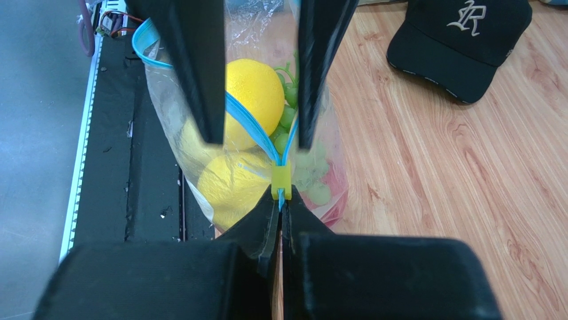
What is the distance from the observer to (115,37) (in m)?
0.449

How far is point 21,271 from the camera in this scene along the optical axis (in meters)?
0.304

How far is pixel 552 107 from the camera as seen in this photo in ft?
1.469

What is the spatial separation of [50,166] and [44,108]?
0.095 meters

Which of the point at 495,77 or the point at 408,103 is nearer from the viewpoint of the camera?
the point at 408,103

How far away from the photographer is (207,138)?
0.100m

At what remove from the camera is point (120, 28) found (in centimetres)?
45.3

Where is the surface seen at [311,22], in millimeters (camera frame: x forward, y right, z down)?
(72, 8, -35)

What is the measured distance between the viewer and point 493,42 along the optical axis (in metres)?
0.428

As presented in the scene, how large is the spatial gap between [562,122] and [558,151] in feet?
0.193

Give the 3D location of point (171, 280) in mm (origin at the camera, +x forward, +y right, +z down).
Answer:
(32, -12, 13)

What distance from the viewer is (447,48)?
43.4 cm

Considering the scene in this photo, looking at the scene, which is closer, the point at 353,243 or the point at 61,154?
the point at 353,243

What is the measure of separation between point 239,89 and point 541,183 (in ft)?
1.433

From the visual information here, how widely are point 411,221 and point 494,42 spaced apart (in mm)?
310

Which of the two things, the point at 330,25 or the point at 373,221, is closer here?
the point at 330,25

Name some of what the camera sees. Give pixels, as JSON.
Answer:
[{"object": "light-blue zipper", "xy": [248, 126]}]

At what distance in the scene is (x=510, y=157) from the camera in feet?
1.330
